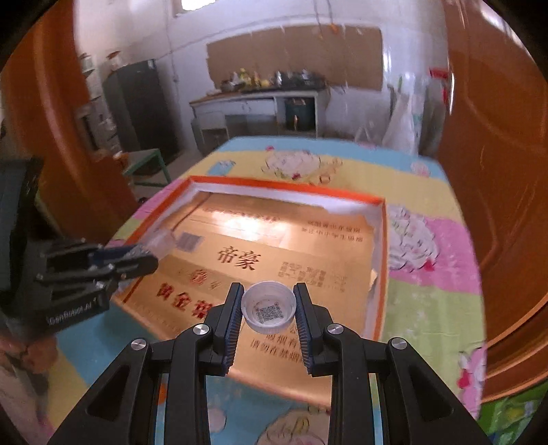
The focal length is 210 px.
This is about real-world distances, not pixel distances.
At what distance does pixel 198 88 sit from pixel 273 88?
1.211 meters

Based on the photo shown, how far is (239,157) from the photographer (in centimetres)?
42.5

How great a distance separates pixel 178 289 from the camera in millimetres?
209

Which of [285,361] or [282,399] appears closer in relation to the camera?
[282,399]

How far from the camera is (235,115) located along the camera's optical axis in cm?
171.3

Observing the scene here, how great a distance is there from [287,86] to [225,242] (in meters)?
1.552

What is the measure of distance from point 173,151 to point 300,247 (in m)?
2.887

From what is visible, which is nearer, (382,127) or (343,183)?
(343,183)

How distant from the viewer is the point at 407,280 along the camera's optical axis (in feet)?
0.603

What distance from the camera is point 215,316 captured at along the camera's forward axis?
84 mm

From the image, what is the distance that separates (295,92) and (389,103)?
0.891 metres

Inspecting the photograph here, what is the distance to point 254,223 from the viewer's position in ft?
0.864

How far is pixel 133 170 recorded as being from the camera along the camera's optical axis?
1217 mm

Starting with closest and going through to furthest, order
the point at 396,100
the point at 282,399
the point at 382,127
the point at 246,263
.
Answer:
the point at 282,399 < the point at 246,263 < the point at 396,100 < the point at 382,127

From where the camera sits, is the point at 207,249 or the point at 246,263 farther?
the point at 207,249

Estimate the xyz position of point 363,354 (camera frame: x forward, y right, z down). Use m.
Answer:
(0.056, 0.031, 0.040)

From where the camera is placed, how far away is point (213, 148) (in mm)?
2007

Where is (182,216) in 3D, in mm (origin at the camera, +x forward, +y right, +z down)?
(295, -132, -27)

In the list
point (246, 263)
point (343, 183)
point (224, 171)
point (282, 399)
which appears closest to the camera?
point (282, 399)

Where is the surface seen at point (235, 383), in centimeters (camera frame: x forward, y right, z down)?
(13.9, -2.8, 12.1)

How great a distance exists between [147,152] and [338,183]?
1591 mm

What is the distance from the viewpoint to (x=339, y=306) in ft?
0.574

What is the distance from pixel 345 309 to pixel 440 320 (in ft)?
0.345
